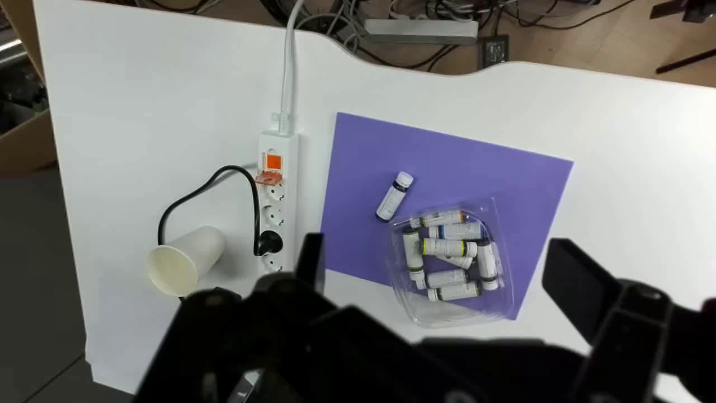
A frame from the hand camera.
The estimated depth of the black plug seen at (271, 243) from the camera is 65 centimeters.
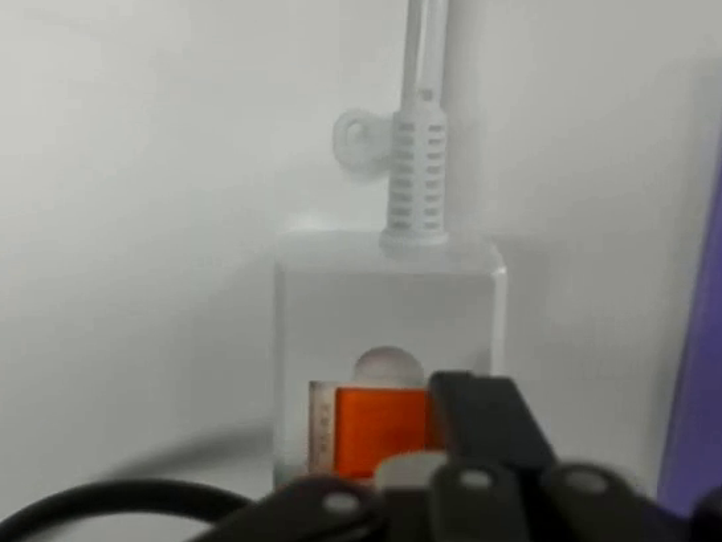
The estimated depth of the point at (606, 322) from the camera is 25 centimeters.
